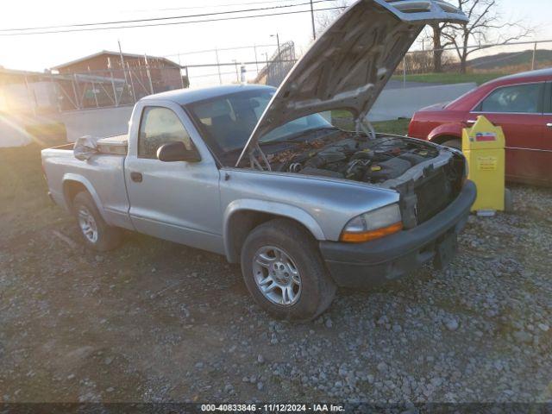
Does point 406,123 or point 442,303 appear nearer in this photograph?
point 442,303

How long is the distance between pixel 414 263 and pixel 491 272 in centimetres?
126

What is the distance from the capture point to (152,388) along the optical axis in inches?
112

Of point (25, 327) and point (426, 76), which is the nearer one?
point (25, 327)

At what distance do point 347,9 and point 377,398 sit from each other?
7.93 feet

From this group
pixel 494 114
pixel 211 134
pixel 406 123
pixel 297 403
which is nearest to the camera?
pixel 297 403

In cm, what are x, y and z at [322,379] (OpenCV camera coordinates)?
(29, 110, 276)

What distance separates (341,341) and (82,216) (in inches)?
147

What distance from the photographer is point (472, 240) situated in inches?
176

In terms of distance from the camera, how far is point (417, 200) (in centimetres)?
305

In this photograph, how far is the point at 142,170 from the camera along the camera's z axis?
4152 mm

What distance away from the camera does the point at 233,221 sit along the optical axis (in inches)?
137

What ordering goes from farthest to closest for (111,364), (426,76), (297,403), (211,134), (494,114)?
(426,76)
(494,114)
(211,134)
(111,364)
(297,403)

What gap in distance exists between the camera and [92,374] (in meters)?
3.06

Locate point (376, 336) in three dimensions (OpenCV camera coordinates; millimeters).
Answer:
(721, 932, 3102)

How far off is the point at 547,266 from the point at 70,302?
442cm

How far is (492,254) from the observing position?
4129 mm

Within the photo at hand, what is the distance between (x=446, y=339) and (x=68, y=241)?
16.2 feet

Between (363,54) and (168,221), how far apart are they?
7.51 ft

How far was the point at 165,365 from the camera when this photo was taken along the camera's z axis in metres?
3.07

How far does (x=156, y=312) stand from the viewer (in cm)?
378

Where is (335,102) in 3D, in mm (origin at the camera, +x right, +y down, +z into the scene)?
(567, -992, 4090)
